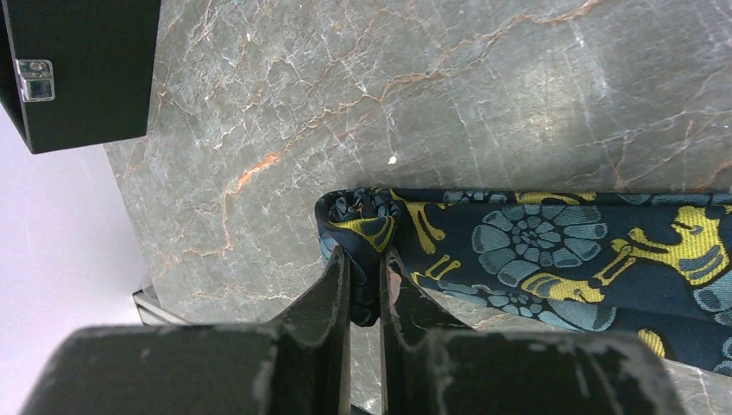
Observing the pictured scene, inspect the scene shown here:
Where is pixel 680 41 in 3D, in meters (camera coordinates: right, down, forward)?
(0.079, -0.043, 0.095)

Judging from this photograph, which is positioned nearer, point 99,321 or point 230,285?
point 230,285

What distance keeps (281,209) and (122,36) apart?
15.4cm

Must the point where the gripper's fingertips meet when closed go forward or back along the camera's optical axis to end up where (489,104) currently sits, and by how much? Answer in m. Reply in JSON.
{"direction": "back", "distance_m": 0.020}

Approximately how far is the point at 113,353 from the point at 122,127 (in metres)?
0.32

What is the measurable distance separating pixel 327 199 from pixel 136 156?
0.27 meters

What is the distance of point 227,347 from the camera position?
0.03 meters

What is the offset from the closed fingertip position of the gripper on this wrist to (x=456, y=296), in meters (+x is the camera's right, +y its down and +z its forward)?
(0.037, 0.019, 0.008)

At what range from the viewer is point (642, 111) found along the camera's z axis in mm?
104

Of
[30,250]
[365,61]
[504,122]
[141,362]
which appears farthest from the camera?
[30,250]

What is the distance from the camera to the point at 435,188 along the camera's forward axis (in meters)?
0.15

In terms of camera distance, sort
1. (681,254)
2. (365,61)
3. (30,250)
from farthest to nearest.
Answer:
(30,250) → (365,61) → (681,254)

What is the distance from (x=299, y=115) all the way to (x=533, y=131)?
115 mm

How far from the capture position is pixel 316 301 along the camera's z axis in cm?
9.0

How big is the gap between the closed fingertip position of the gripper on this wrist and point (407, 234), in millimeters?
20

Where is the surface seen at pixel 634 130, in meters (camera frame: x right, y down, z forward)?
(0.076, -0.022, 0.107)

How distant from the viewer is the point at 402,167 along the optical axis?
0.528ft

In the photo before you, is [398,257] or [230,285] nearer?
[398,257]

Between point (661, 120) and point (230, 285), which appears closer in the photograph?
point (661, 120)

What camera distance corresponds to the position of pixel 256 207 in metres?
0.24

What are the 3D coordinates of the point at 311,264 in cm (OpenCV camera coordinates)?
(-3.6, 3.3, 22.4)

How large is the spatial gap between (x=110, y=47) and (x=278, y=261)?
0.17m

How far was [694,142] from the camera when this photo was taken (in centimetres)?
9.9

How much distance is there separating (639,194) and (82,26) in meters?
0.29

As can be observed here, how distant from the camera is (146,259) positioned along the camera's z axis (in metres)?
0.42

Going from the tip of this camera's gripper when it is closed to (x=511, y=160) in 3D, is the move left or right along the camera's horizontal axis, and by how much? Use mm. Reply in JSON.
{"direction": "right", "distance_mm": 51}

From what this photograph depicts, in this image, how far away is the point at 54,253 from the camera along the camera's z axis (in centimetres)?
40.6
